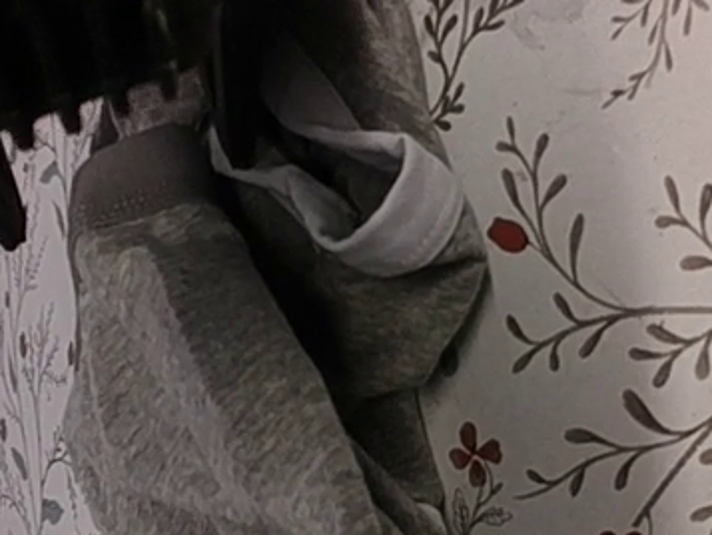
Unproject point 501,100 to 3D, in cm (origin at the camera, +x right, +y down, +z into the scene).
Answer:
(3.5, -4.1, 16.2)

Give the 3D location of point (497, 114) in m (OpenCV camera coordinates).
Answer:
(0.034, -0.038, 0.163)

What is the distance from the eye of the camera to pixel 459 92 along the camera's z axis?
0.171 metres

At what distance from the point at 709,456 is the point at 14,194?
175 millimetres

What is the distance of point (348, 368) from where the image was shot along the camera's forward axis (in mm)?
165

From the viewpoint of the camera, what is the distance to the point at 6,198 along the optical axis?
15.4cm

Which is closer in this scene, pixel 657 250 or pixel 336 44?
pixel 657 250

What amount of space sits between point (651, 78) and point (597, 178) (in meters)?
0.026

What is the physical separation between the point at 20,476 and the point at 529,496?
34.6 cm

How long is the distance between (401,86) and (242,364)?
8.5cm

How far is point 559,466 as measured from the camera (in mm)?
145

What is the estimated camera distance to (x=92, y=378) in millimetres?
156

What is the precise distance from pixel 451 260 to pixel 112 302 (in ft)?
0.260

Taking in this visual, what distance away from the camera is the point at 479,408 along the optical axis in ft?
0.530

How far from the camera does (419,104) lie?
172 millimetres

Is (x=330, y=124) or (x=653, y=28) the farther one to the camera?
(x=330, y=124)

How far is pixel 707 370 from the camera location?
124 mm

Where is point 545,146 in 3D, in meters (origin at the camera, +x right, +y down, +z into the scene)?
(0.044, -0.029, 0.153)

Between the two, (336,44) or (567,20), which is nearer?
(567,20)

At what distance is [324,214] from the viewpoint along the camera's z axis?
15.3cm

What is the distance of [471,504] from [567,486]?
2.8 centimetres
